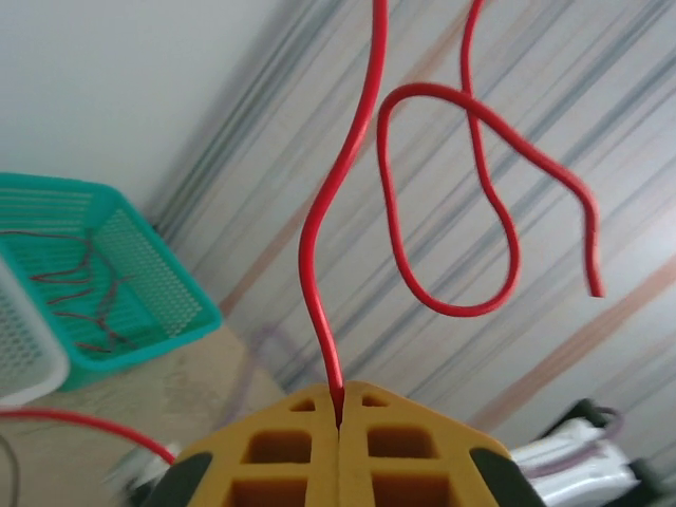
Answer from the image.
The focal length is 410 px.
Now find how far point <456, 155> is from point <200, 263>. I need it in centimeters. 61.3 centimeters
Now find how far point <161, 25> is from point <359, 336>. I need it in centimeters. 65.7 centimeters
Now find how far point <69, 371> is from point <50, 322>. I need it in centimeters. 6.2 centimeters
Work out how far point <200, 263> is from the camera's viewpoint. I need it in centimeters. 96.3 centimeters
